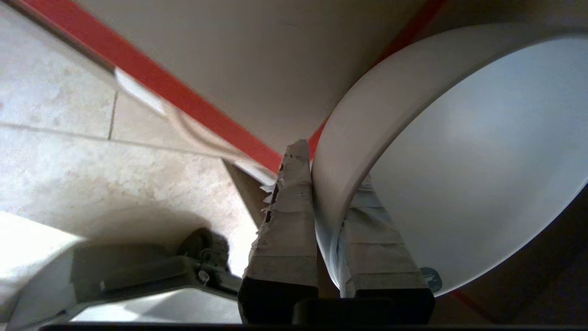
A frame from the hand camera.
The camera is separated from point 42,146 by fifty-three centimetres.
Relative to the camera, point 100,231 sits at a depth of sixty-four centimetres.
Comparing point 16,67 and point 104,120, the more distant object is point 104,120.
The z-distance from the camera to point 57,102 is fifty-one centimetres.
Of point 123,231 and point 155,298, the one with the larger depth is point 123,231.
